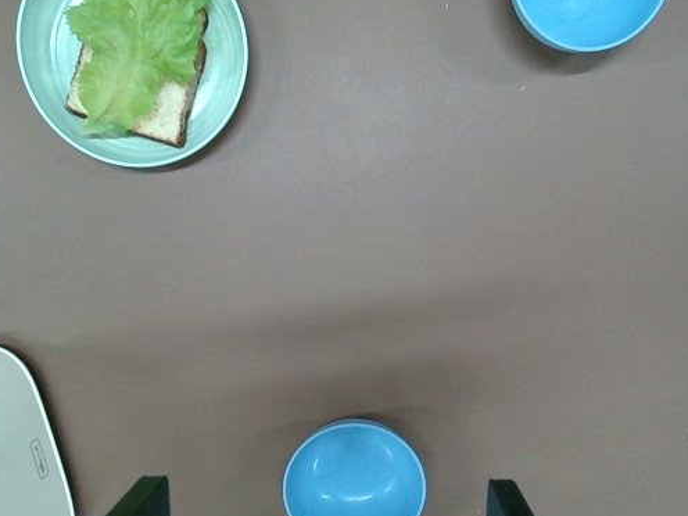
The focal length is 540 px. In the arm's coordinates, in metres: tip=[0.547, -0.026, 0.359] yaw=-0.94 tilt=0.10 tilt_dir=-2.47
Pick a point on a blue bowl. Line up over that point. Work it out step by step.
Blue bowl: pixel (355, 479)
Spot straight below the gripper: (352, 283)
Gap right in the picture ~ -0.002 m
Gap up in the picture ~ -0.199 m
Picture right, in the arm's axes = (cos(yaw), sin(yaw)) = (cos(-0.94), sin(-0.94)) = (0.590, -0.808)
Picture up, in the arm's axes = (-sin(yaw), cos(yaw)) = (0.808, 0.590)
Move = gap right * picture right + gap up * picture up = -0.002 * (0.590, -0.808) + (-0.199) * (0.808, 0.590) = (-0.162, -0.116) m
Target = tip + move = (0.547, -0.026) + (-0.162, -0.116) = (0.385, -0.142) m
Length of the move = sqrt((-0.162)**2 + (-0.116)**2) = 0.199 m
Already lined up (within 0.02 m)? 0.199 >= 0.02, so no
